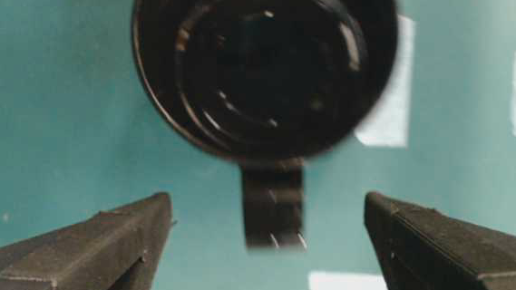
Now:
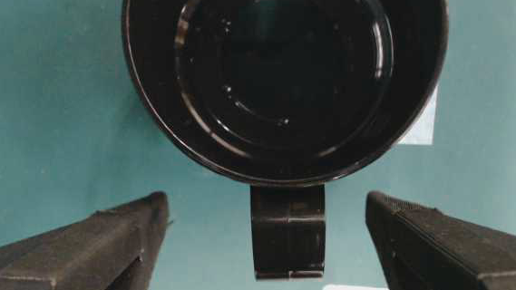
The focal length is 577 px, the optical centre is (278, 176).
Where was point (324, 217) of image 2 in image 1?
[304, 197]
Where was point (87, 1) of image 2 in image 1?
[97, 22]
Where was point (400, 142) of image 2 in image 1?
[376, 143]
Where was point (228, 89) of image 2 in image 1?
[223, 95]
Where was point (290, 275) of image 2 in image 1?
[277, 243]
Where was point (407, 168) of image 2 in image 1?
[383, 166]
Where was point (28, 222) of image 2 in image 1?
[42, 219]
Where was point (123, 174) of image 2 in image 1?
[129, 174]
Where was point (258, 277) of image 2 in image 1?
[249, 246]
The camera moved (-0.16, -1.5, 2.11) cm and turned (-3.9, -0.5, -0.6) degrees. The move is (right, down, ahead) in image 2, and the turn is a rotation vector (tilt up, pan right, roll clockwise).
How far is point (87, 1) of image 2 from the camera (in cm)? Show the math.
Match in image 1: (97, 22)
Lens distortion: small
With the camera's turn undone = (97, 22) rotated by (3.9, 0.5, 0.6) degrees = (101, -22)
Parallax in y = -22 - 1 = -23 px
Pixels from centre = -22 - 176 = -198 px
Depth = (focal length * move down - pixels from centre * move ahead) / parallax = (577 * (-1.5) - (-198) * 2.11) / (-23) = (-865.5 - (-417.78)) / (-23) = -447.72 / (-23) = 19.5 cm
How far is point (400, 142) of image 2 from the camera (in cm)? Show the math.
Match in image 1: (376, 143)
Lens distortion: small
With the camera's turn undone = (376, 143) rotated by (3.9, 0.5, 0.6) degrees = (382, 104)
Parallax in y = 104 - 142 = -38 px
Pixels from centre = 104 - 176 = -72 px
Depth = (focal length * move down - pixels from centre * move ahead) / parallax = (577 * (-1.5) - (-72) * 2.11) / (-38) = (-865.5 - (-151.92)) / (-38) = -713.58 / (-38) = 18.8 cm
